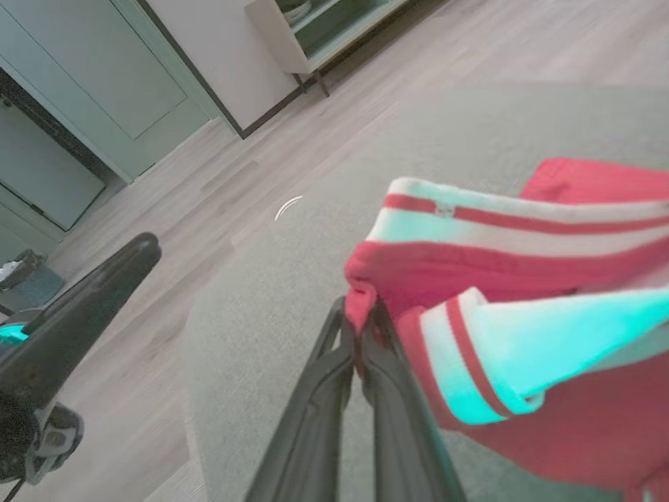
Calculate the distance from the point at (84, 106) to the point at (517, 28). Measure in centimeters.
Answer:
About 267.8 centimeters.
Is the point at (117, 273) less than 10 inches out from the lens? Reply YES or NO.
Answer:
YES.
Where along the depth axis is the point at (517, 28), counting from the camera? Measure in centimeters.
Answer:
About 132.2 centimeters.
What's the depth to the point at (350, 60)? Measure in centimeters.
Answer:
About 210.9 centimeters.
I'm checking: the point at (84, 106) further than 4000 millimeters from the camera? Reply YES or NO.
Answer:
NO.
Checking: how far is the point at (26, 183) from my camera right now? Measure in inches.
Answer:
About 101.0 inches.
